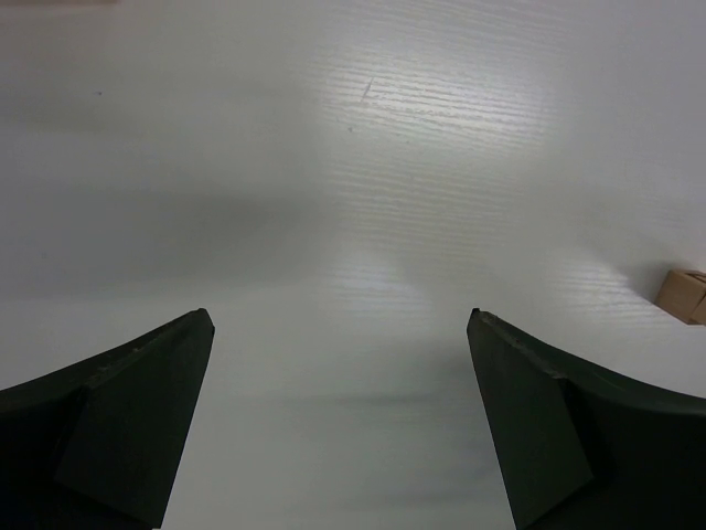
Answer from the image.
Find the distance between the surface at (x=120, y=236) and the camera.
Options: 7.6 centimeters | 13.0 centimeters | 22.4 centimeters | 4.4 centimeters
22.4 centimeters
If you measured straight from the surface at (x=81, y=114) to the surface at (x=300, y=445) with a ruler, what would you get?
Options: 11.8 centimeters | 17.0 centimeters | 24.5 centimeters
24.5 centimeters
How far does the surface at (x=81, y=114) lie from the point of view of this shot?
Options: 19.8 centimeters | 10.3 centimeters | 5.4 centimeters
19.8 centimeters
which is nearer, the surface at (x=506, y=305) or the surface at (x=681, y=374)
Options: the surface at (x=506, y=305) | the surface at (x=681, y=374)
the surface at (x=506, y=305)
Give me the depth of the surface at (x=260, y=195).
Options: 23.1 centimeters | 34.1 centimeters
23.1 centimeters
Depth-wise, how much farther is the surface at (x=300, y=445) than the surface at (x=305, y=123)?
Options: 9.1 centimeters | 16.0 centimeters
9.1 centimeters
